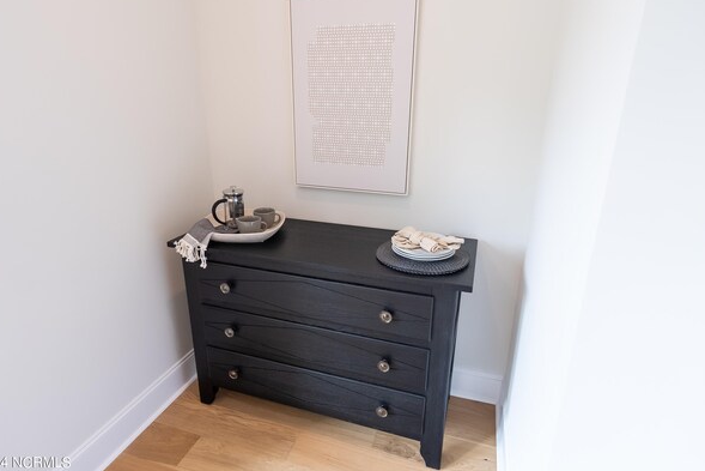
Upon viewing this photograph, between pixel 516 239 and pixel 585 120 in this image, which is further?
pixel 516 239

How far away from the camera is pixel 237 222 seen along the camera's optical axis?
1579 millimetres

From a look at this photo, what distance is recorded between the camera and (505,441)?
151 cm

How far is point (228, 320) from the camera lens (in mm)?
1624

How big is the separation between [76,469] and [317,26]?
71.3 inches

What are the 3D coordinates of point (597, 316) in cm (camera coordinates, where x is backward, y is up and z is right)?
(-72, -14, 43)

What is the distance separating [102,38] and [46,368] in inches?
42.4

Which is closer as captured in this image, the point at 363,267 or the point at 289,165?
the point at 363,267

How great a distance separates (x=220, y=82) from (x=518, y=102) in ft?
4.11

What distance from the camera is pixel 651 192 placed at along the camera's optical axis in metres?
0.64

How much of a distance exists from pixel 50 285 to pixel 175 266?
0.57 m

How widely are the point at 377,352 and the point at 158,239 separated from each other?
1.01 meters

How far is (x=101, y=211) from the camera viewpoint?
140 cm

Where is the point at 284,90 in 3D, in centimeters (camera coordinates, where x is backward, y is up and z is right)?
(-171, 62, -29)

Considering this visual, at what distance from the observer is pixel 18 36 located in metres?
1.09

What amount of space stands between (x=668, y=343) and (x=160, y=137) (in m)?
1.71

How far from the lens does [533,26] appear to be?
137cm

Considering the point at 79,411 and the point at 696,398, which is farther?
the point at 79,411

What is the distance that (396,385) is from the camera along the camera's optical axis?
145 cm

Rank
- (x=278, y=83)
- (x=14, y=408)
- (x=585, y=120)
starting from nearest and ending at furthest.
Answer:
(x=585, y=120)
(x=14, y=408)
(x=278, y=83)

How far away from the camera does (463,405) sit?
1.84 metres

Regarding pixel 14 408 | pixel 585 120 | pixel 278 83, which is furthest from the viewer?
pixel 278 83

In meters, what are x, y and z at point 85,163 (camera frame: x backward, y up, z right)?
(-1.32, 0.24, -0.88)
